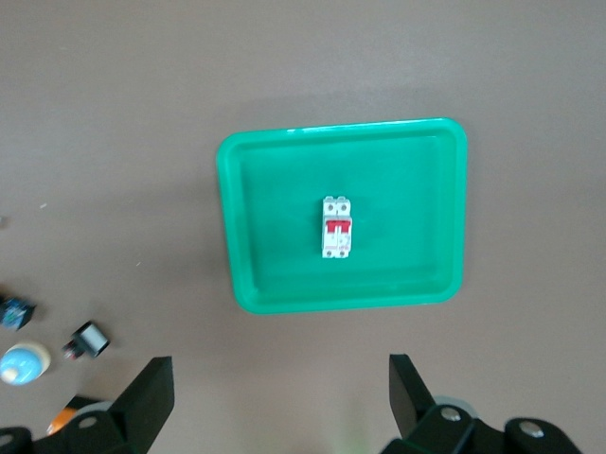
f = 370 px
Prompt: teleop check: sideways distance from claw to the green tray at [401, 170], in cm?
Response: Looks like 14.9 cm to the right.

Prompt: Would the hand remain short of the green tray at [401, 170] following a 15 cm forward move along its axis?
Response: Yes

